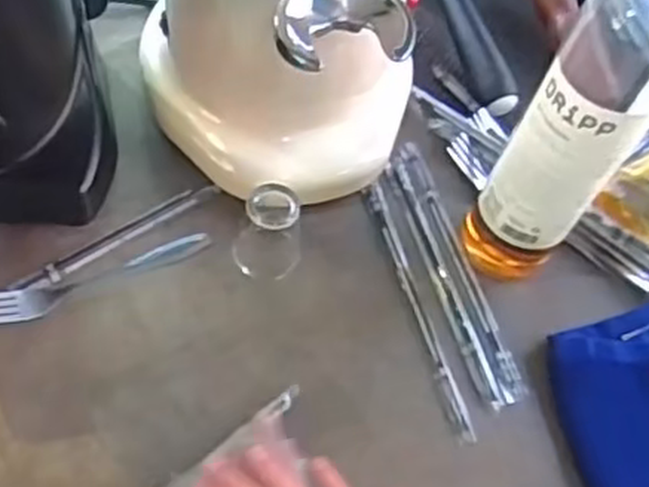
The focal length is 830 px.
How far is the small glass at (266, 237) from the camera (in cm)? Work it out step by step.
Opposite edges: (267, 183), (267, 280)
True size: about 6.8 cm
Size in the image = 280 - 183 = 97 px
Depth = focal length * true size / size in the image = 830 * 6.8 / 97 = 58.2 cm
